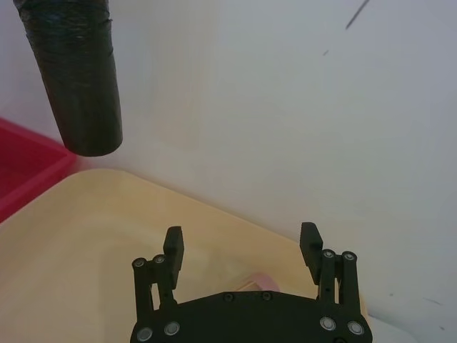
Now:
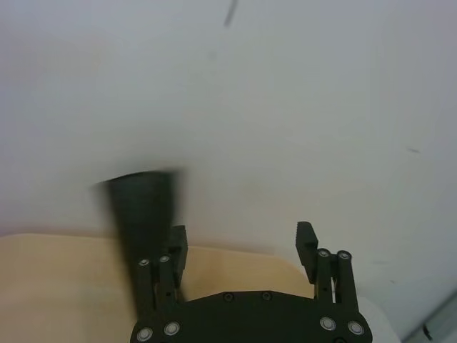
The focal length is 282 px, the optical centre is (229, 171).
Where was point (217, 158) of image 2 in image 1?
[304, 145]
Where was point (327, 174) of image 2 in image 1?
[406, 185]
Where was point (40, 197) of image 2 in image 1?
[142, 144]
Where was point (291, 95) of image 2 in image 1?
[393, 100]
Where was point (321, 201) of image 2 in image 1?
[392, 211]
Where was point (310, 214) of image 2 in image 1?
[377, 222]
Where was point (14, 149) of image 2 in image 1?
[138, 98]
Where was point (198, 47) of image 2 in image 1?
[319, 40]
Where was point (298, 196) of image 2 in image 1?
[371, 200]
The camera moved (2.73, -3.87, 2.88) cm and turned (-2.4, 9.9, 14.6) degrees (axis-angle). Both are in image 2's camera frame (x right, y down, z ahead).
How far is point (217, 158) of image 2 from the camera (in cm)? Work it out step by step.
Match in image 1: (304, 145)
Lens distortion: small
Corrected for the turn = (304, 145) rotated by (2.4, -9.9, -14.6) degrees = (244, 122)
Disparity in y = 122 − 158 = -36 px
Pixels from centre = 122 − 171 = -49 px
Depth = (focal length × move down − pixels from centre × move ahead) / disparity = (282 × (-3.87) − (-49) × 2.88) / (-36) = (-1091.34 − (-141.12)) / (-36) = -950.22 / (-36) = 26.4 cm
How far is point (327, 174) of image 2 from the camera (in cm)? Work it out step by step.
Match in image 1: (406, 185)
Lens distortion: small
Corrected for the turn = (406, 185) rotated by (2.4, -9.9, -14.6) degrees = (341, 137)
Disparity in y = 137 − 174 = -37 px
Pixels from centre = 137 − 171 = -34 px
Depth = (focal length × move down − pixels from centre × move ahead) / disparity = (282 × (-3.87) − (-34) × 2.88) / (-37) = (-1091.34 − (-97.92)) / (-37) = -993.42 / (-37) = 26.8 cm
